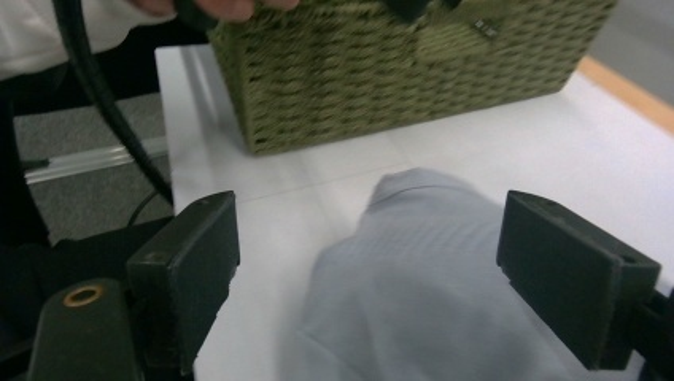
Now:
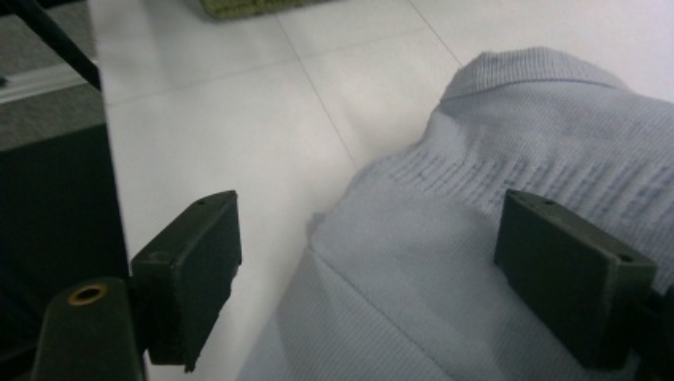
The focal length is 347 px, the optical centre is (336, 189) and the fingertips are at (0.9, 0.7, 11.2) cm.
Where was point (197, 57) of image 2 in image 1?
[240, 183]
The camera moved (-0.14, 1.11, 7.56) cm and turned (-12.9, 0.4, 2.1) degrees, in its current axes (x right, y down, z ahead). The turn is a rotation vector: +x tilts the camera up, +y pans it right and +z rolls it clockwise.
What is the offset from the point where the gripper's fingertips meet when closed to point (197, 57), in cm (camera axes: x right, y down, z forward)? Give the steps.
Same point in image 1: (240, 183)
Lens distortion: small
Corrected for the turn = (240, 183) rotated by (12.9, -0.4, -2.1) degrees = (233, 107)
Shift in y = 107 - 57 = 50 px
Pixels from centre = 107 - 189 = -82 px
Depth = (focal length * move down - pixels from centre * move ahead) / shift = (347 * 1.11 - (-82) * 7.56) / 50 = (385.17 - (-619.92)) / 50 = 1005.09 / 50 = 20.1 cm
Right of the camera = (x - centre x) * depth / focal length = (197 - 336) * 20.1 / 347 = -8.1 cm
Down from the camera = (y - centre y) * depth / focal length = (57 - 189) * 20.1 / 347 = -7.6 cm
From the fingertips = (right, down, depth) - fingertips = (-8.1, -7.6, 20.1) - (0.9, 0.7, 11.2) = (-9.0, -8.3, 8.9) cm
Is that point where the fingertips would close? no
